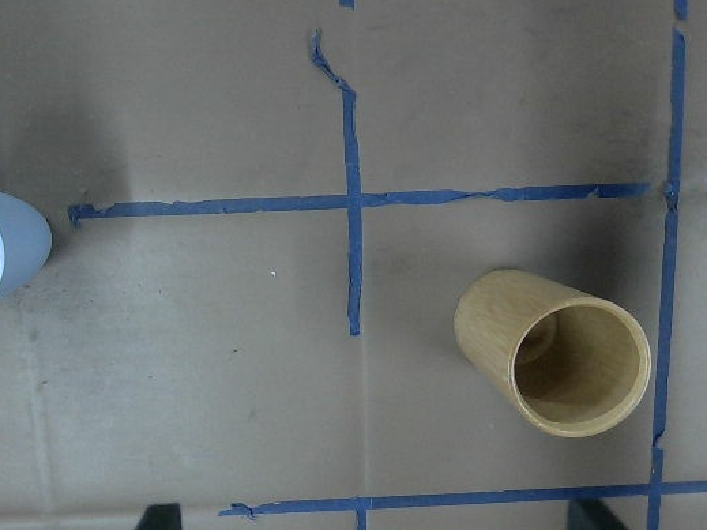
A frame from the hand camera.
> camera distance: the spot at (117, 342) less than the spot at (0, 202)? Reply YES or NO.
NO
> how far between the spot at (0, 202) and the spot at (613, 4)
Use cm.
43.4
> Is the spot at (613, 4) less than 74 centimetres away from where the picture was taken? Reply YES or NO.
YES
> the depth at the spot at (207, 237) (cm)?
46.1
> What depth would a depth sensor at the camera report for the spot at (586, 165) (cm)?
47.1
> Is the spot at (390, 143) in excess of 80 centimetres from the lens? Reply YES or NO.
NO
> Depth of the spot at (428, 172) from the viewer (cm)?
46.5
